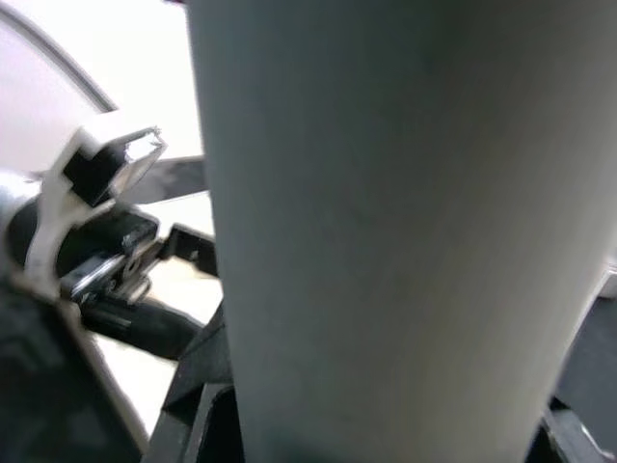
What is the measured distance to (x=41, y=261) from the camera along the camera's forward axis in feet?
0.615

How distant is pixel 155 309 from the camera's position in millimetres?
190

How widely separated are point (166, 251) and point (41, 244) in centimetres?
7.6

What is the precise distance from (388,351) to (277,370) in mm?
17

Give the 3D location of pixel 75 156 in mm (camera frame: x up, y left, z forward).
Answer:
(29, 103, 173)

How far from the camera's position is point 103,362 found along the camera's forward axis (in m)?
0.232

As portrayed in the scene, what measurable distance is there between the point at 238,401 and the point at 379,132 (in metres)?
0.047

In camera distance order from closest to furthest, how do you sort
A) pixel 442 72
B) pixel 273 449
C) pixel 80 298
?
pixel 442 72
pixel 273 449
pixel 80 298

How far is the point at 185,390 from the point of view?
0.064m

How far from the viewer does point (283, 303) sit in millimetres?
51

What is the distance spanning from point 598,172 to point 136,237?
206 mm

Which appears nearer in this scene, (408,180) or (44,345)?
(408,180)

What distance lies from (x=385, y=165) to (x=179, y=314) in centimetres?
17.7

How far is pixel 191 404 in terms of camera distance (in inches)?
2.45

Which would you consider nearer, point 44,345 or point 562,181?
point 562,181

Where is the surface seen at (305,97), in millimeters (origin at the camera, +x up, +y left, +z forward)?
(13, 0, 40)

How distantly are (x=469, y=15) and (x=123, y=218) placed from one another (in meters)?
0.209

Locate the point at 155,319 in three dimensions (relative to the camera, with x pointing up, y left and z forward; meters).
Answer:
(-0.047, 0.073, 0.187)

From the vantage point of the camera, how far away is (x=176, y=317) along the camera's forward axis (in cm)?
18.9

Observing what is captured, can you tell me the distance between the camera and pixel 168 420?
0.060 meters

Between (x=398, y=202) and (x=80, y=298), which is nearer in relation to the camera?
(x=398, y=202)

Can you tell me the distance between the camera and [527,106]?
0.037 m

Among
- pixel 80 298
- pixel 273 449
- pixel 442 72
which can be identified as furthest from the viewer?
pixel 80 298
